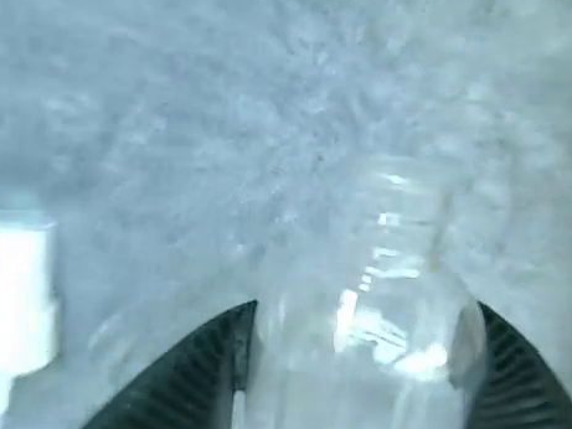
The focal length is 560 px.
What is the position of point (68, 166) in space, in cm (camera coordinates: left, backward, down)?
(6.1, -16.2, -1.3)

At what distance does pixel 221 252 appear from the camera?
0.545ft

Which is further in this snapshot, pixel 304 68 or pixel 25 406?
pixel 25 406

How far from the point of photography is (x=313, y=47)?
151 mm

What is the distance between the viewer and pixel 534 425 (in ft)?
0.286

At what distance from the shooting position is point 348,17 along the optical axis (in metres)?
0.149

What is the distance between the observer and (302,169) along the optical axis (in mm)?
159

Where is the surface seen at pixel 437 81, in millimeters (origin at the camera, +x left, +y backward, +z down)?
(-42, -152, -37)

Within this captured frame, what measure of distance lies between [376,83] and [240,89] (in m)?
0.038

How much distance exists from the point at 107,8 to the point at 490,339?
12.5 centimetres

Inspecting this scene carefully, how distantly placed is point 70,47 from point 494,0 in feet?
0.373

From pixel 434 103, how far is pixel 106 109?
0.091 m

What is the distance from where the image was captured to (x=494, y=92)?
5.98 inches

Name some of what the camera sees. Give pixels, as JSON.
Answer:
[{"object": "uncapped clear bottle", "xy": [386, 275]}]

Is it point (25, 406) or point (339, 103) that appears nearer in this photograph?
point (339, 103)

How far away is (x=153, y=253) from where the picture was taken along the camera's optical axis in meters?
0.167

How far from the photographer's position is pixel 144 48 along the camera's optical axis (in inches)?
6.02
